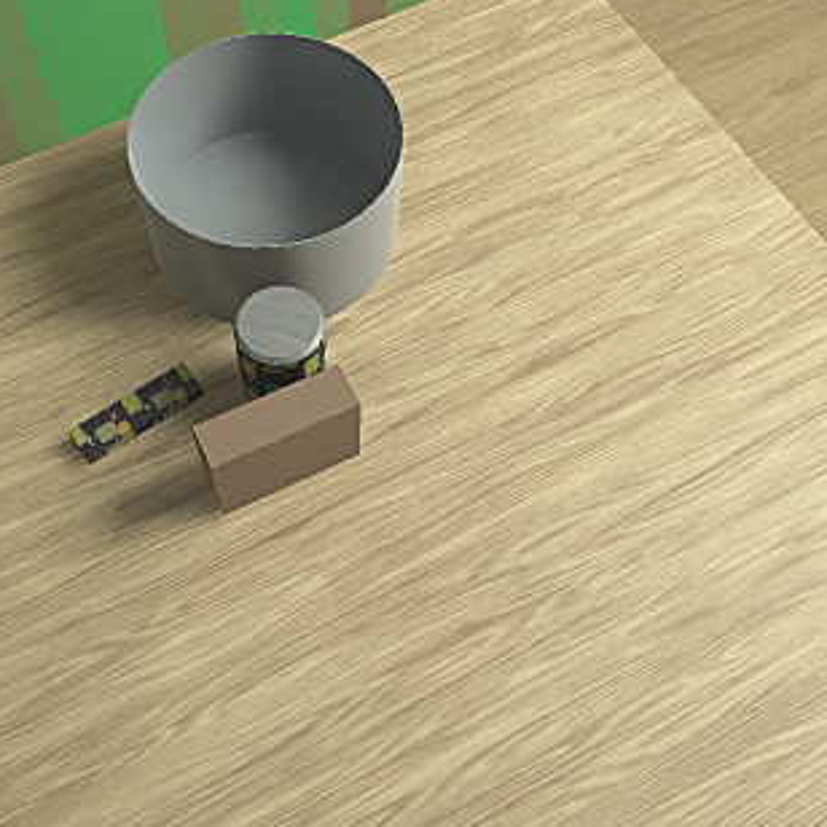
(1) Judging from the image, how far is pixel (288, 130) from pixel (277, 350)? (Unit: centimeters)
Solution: 34
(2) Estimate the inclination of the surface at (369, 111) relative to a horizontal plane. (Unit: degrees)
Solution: 90
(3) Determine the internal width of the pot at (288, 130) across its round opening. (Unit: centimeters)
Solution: 24
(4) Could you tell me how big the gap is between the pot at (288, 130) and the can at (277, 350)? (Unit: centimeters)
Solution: 2
